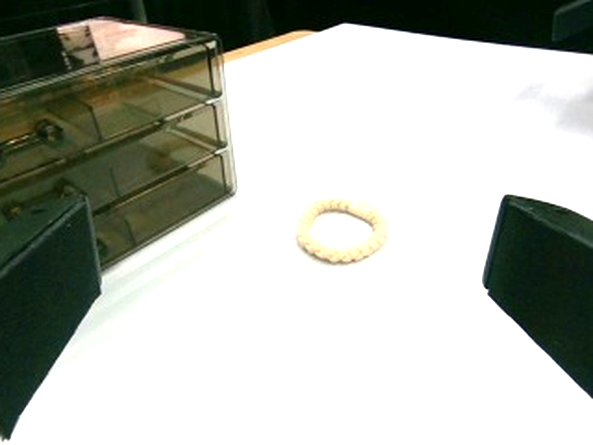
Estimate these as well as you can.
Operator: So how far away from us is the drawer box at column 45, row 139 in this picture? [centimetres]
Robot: 17.2 centimeters
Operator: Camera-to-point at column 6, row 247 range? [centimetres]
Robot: 6.4 centimeters
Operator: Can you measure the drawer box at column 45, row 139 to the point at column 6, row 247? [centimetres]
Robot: 13.2 centimeters
